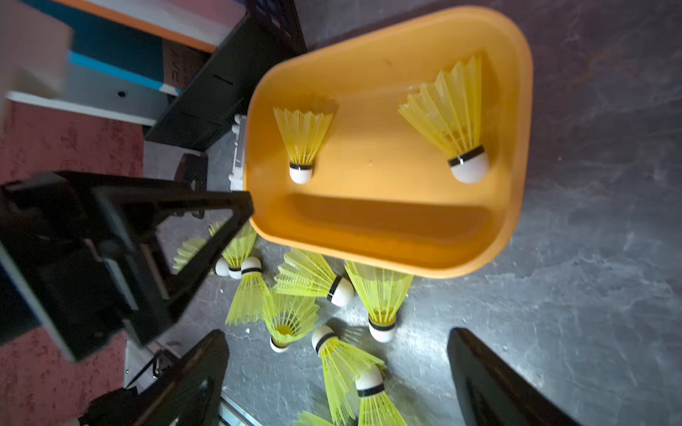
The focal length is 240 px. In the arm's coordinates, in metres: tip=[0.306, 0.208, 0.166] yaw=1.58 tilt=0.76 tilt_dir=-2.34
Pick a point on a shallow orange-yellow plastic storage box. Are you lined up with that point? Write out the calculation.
Shallow orange-yellow plastic storage box: at (384, 209)
Spot straight below the gripper: (431, 274)
Offset right in the picture ~ -0.043 m
Offset up in the picture ~ 0.056 m
Picture right, in the arm's axes = (cos(yaw), sin(yaw)) = (cos(1.58), sin(1.58)) = (-0.009, 1.000)
Picture up, in the arm's axes = (-sin(yaw), cos(yaw)) = (-1.000, -0.009)
Move = offset right * picture right + offset up * picture up = -0.043 * (-0.009, 1.000) + 0.056 * (-1.000, -0.009) = (-0.056, -0.044) m
Target = tip + move = (0.306, 0.208) + (-0.056, -0.044) = (0.250, 0.164) m
Distance to move = sqrt((-0.056)**2 + (-0.044)**2) = 0.071 m
Lined up (within 0.02 m)? 0.071 >= 0.02, so no
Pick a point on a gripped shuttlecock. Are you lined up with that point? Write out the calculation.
Gripped shuttlecock: at (304, 127)
Spot straight below the gripper: (431, 274)
Offset right in the picture ~ -0.111 m
Offset up in the picture ~ 0.133 m
Picture right, in the arm's axes = (cos(yaw), sin(yaw)) = (cos(1.58), sin(1.58)) = (-0.009, 1.000)
Picture up, in the arm's axes = (-sin(yaw), cos(yaw)) = (-1.000, -0.009)
Move = offset right * picture right + offset up * picture up = -0.111 * (-0.009, 1.000) + 0.133 * (-1.000, -0.009) = (-0.132, -0.112) m
Target = tip + move = (0.306, 0.208) + (-0.132, -0.112) = (0.174, 0.096) m
Distance to move = sqrt((-0.132)**2 + (-0.112)**2) = 0.173 m
Lined up (within 0.02 m)? 0.173 >= 0.02, so no
